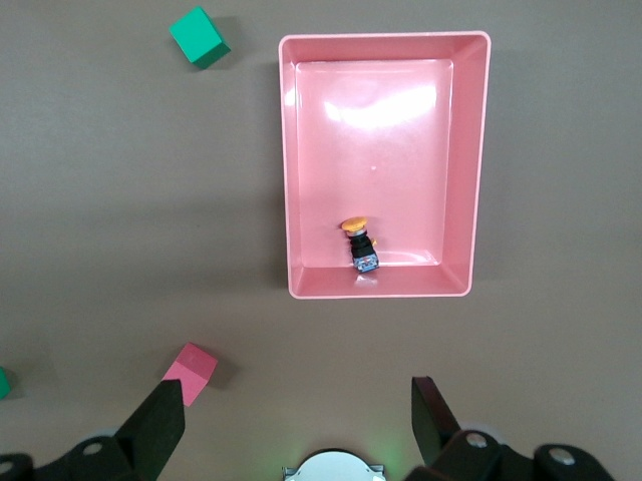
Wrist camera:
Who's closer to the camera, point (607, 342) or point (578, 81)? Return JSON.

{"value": "point (578, 81)"}

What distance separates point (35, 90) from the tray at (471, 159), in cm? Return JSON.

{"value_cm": 60.6}

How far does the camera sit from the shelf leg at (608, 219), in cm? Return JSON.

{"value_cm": null}

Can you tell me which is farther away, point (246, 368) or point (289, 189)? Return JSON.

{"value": "point (246, 368)"}

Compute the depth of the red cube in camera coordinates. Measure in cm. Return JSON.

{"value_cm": 59.7}

